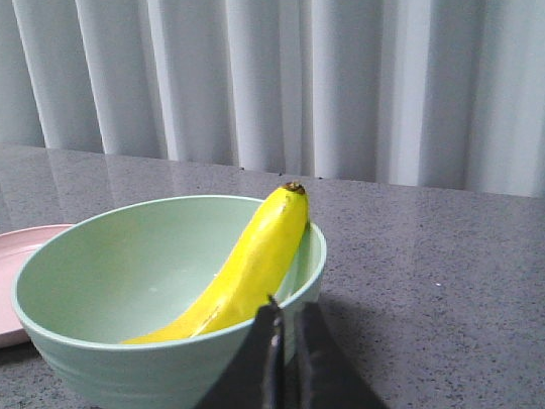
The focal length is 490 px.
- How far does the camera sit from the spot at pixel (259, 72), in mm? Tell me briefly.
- It's 732 mm away.
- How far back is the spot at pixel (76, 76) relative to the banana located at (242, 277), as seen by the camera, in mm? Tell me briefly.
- About 538 mm.
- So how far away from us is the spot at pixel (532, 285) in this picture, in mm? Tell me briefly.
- About 441 mm from the camera.
